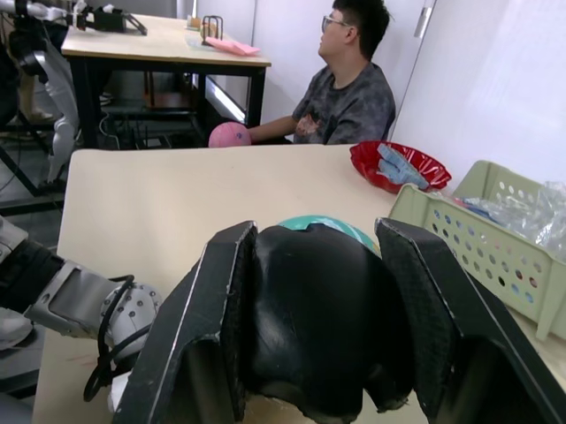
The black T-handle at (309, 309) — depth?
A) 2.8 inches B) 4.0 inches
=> A
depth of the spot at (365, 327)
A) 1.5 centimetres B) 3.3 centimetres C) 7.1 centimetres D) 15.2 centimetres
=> C
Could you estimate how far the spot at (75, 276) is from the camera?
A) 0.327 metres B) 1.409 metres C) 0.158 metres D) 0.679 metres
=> A
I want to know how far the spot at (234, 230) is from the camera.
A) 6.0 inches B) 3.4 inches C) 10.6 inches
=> B
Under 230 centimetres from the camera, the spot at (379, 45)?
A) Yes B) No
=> A
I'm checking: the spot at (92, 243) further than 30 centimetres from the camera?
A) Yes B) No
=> A
